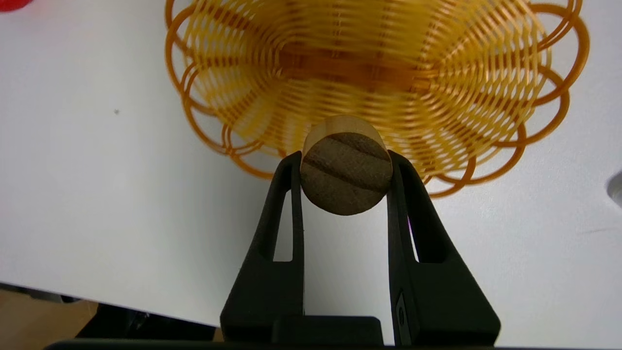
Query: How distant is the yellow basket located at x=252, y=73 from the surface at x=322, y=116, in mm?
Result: 48 mm or so.
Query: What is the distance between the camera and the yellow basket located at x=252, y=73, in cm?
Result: Roughly 18.3 cm from the viewpoint.
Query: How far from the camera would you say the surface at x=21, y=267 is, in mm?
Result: Around 307 mm.
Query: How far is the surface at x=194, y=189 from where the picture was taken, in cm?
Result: About 24.2 cm from the camera.
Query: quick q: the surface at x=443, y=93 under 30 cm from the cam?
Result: Yes
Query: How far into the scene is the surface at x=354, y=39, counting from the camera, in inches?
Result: 6.8 in from the camera.
